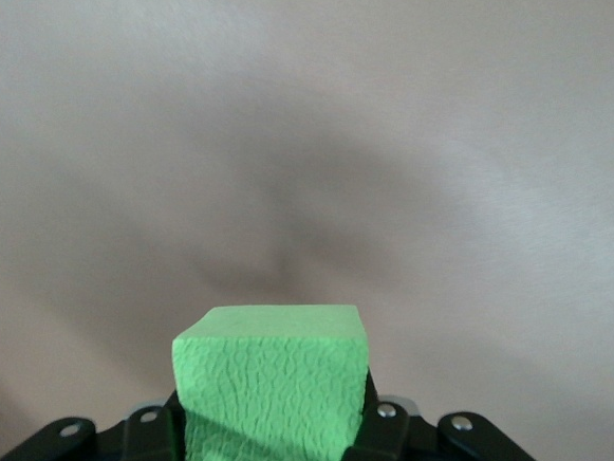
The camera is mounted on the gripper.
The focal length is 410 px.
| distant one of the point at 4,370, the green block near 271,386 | point at 4,370 |
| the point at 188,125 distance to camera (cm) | 31 |
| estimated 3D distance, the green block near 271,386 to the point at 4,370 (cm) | 40 |
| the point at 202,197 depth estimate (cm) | 32 |
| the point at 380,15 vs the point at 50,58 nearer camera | point at 380,15 |
